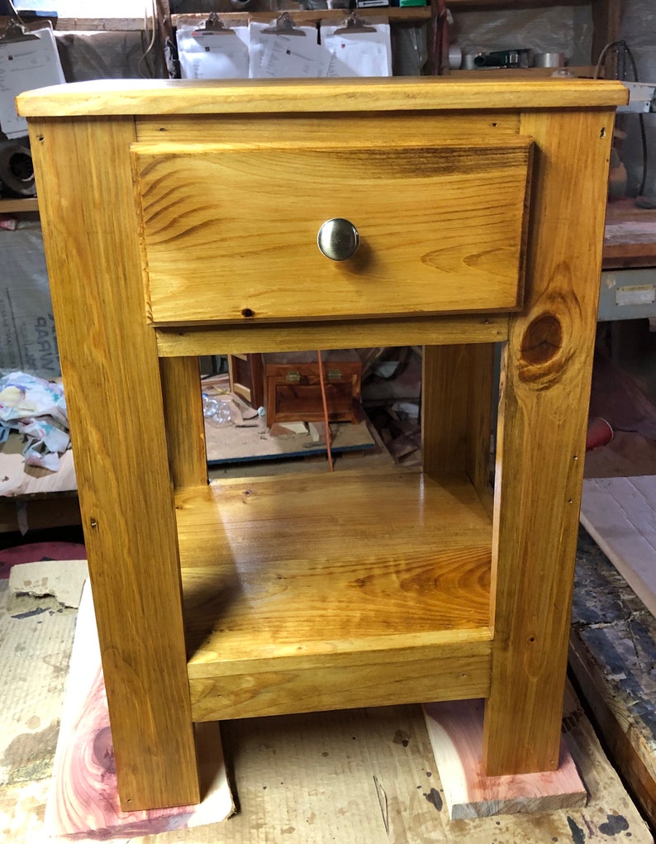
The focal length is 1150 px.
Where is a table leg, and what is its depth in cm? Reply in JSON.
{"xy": [116, 451], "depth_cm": 94.9}
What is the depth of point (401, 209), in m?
0.894
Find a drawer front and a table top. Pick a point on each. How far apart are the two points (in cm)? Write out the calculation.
Drawer front: at (284, 207), depth ≈ 88.3 cm
Table top: at (312, 97), depth ≈ 86.8 cm
Gap in the image plane ≈ 8.3 cm
Depth gap = 88.3 − 86.8 = 1.5 cm
Total distance = √(gap in the image plane² + depth gap²) = √(8.3² + 1.5²) = 8.4 cm
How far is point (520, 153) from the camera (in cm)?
89.0
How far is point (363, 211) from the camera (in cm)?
89.1
